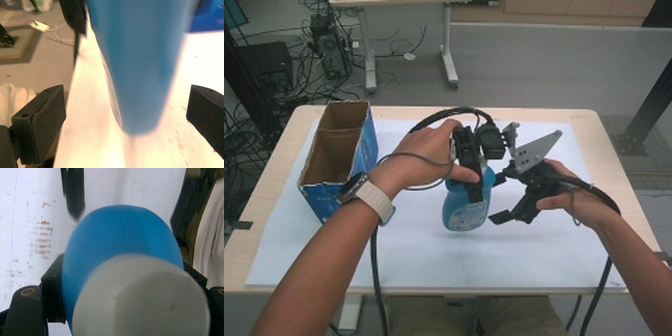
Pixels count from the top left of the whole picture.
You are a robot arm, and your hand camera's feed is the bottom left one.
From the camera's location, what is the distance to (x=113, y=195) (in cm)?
27.7

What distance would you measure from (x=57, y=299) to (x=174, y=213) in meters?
0.117

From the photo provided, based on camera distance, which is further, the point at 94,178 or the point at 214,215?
the point at 214,215

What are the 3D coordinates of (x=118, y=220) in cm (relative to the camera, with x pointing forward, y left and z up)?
(8.5, -0.4, 1.7)

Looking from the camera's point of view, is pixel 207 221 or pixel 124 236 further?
pixel 207 221

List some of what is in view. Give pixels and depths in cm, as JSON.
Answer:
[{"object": "white cap", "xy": [139, 297], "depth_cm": 5.9}]

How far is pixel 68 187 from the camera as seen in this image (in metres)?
0.110

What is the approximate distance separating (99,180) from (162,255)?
9.37 inches

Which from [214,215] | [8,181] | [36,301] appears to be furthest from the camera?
[214,215]

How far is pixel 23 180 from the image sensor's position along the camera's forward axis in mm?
264

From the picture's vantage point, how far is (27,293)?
7.4 cm

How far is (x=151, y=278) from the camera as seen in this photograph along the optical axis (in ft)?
0.199

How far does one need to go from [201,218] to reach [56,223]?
325mm

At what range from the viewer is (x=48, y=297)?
0.082m

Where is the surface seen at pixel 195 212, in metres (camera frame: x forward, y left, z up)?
(0.120, -0.063, 0.030)

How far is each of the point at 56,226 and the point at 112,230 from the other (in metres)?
0.226

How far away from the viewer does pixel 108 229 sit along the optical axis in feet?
0.269

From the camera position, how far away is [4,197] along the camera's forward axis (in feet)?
0.873
